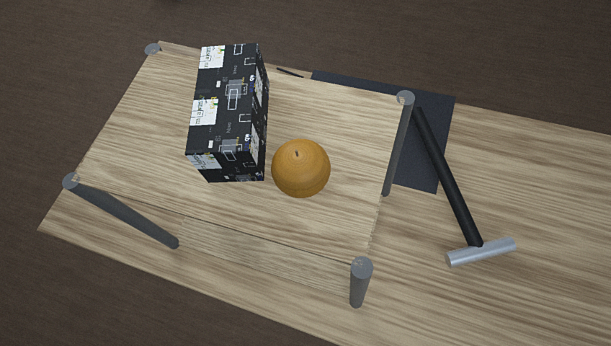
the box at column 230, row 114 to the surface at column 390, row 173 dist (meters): 0.320
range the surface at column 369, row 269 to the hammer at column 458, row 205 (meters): 0.355
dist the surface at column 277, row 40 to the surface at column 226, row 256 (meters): 1.665
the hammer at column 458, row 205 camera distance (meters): 0.646
